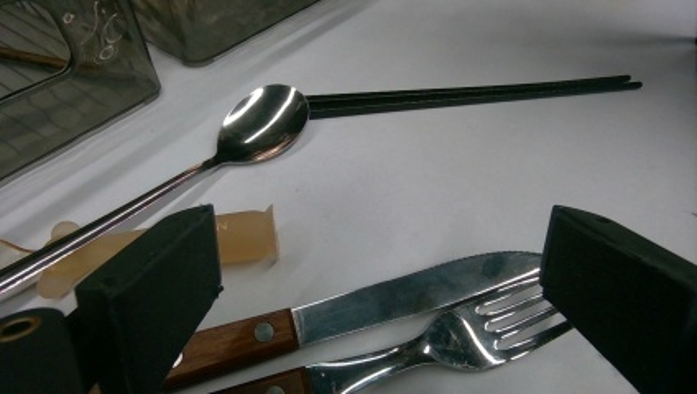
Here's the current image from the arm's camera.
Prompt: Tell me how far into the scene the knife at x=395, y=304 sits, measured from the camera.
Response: The depth is 4.9 in.

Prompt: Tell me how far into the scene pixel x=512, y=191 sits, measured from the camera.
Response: The depth is 6.7 in.

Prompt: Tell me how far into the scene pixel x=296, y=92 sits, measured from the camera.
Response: The depth is 7.0 in.

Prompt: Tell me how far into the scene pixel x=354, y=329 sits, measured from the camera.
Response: The depth is 4.7 in.

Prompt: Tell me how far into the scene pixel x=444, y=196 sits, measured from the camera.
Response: The depth is 6.5 in.

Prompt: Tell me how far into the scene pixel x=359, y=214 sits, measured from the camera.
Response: The depth is 6.1 in.

